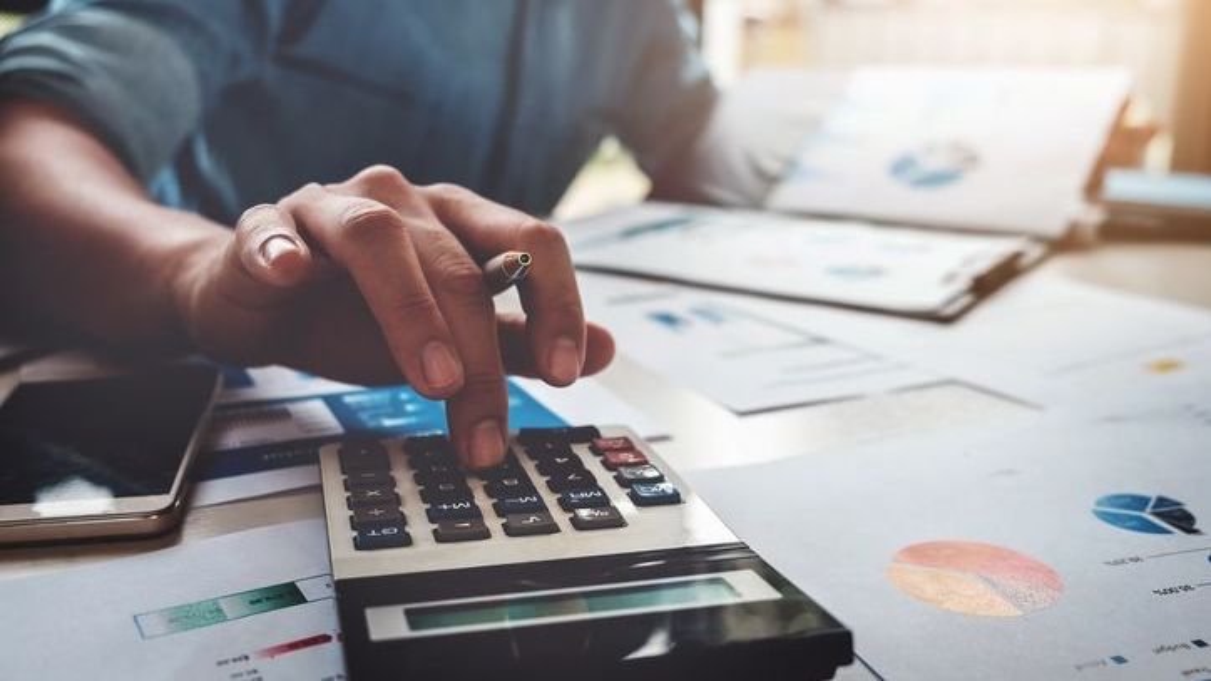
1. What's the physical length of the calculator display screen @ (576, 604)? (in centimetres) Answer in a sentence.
Judging from the image, the calculator display screen @ (576, 604) is about 9.4 cm long.
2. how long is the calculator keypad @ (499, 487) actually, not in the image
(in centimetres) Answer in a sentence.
The estimate for the length of the calculator keypad @ (499, 487) is 10.5 cm.
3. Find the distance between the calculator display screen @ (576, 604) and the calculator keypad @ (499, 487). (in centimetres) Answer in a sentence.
The estimated distance from the calculator keypad @ (499, 487) to the calculator display screen @ (576, 604) is 8.2 cm.
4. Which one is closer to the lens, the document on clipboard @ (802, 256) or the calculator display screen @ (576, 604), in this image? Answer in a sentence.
Between the document on clipboard @ (802, 256) and the calculator display screen @ (576, 604), the one that comes first in depth is the calculator display screen.
